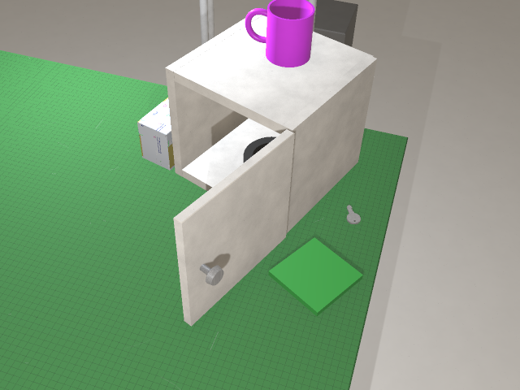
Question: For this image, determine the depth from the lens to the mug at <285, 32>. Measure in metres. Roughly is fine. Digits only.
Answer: 0.93

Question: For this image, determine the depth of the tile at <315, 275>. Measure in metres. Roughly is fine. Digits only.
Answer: 0.95

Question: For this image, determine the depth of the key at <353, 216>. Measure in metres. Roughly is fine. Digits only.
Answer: 1.05

